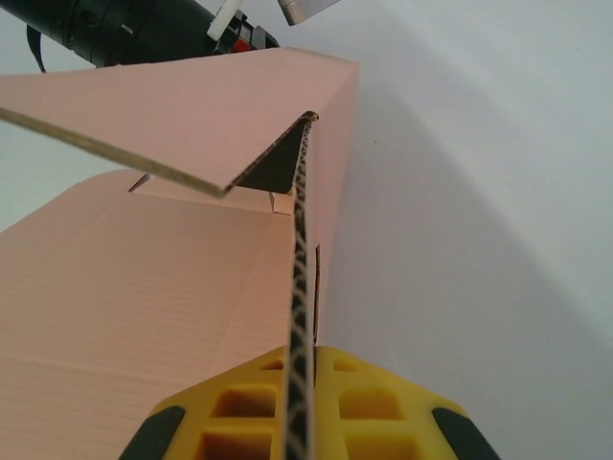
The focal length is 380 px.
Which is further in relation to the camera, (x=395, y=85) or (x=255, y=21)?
(x=255, y=21)

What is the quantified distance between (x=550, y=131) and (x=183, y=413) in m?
0.317

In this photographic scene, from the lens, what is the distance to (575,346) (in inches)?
8.25

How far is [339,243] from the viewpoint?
0.249 metres

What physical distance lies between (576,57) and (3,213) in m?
0.480

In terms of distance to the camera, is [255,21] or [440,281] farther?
[255,21]

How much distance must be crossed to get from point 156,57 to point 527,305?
252 mm

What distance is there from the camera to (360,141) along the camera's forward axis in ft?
0.951

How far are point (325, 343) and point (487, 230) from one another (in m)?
0.130

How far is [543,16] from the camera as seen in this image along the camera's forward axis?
34.4 centimetres

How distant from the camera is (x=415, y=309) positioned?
226 mm

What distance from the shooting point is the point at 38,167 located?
0.981ft

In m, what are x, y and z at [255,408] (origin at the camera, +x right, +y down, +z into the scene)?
(-0.010, 0.035, 0.073)

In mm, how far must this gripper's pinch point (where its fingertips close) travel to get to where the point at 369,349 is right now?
132

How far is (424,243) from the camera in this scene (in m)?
0.246

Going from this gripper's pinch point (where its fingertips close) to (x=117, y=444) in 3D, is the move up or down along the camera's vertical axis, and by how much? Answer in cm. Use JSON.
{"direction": "down", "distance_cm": 5.7}

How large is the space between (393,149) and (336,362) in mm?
227

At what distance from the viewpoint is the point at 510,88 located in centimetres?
30.5

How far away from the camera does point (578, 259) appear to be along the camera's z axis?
234 mm

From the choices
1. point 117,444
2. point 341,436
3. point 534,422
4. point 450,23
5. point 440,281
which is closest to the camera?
point 341,436

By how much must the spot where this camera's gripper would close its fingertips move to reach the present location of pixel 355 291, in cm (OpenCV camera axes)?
(2.8, 0.3, 14.0)

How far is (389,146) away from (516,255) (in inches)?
4.64

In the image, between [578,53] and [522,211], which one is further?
[578,53]

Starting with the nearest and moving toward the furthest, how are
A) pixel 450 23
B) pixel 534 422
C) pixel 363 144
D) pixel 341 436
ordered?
pixel 341 436 → pixel 534 422 → pixel 363 144 → pixel 450 23

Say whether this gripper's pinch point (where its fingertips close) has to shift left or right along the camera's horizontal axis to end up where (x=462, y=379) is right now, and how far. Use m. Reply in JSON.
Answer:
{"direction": "right", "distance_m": 0.084}

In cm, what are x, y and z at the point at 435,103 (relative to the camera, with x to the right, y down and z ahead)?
(10.3, -10.2, 30.3)

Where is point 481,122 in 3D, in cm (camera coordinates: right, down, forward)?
(13.5, -8.4, 29.1)
